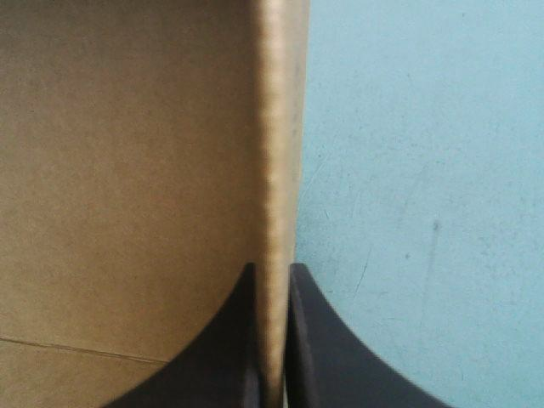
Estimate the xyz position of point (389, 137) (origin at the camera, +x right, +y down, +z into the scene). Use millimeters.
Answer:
(110, -43, 388)

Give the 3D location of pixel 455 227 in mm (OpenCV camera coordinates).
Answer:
(161, 38, 370)

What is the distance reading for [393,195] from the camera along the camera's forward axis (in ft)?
1.24

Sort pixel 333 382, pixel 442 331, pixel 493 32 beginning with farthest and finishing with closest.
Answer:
pixel 493 32 > pixel 442 331 > pixel 333 382

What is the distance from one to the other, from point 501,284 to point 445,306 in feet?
0.17

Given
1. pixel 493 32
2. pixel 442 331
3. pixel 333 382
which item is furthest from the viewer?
pixel 493 32

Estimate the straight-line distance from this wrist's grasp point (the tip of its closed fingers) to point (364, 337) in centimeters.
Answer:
25.8

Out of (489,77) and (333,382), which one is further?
(489,77)

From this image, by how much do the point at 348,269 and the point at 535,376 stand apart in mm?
172

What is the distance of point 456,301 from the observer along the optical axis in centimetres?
35.7

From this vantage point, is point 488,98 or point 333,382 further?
point 488,98

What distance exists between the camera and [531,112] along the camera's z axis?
39.4cm

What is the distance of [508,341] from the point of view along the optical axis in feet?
1.15

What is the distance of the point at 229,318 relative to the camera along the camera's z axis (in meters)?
0.09

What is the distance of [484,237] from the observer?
36.8cm

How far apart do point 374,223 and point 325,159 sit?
0.07 m

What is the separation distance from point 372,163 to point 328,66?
103 mm

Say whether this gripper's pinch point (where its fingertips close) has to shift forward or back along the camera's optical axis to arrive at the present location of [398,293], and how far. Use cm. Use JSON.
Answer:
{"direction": "forward", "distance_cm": 23.5}

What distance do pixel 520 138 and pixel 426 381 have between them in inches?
9.11

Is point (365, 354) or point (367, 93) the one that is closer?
point (365, 354)

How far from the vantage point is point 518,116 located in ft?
1.29

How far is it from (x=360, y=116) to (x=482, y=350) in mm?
224

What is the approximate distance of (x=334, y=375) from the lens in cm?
6.8

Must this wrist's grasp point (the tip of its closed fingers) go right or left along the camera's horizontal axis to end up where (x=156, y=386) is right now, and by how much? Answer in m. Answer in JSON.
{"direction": "left", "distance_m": 0.019}

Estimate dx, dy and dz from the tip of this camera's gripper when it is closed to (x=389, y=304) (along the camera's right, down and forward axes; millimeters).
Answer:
(99, 69, 233)

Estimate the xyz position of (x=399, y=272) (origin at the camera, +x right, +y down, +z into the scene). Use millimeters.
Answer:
(110, 76, 362)

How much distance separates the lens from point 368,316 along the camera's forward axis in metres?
0.35
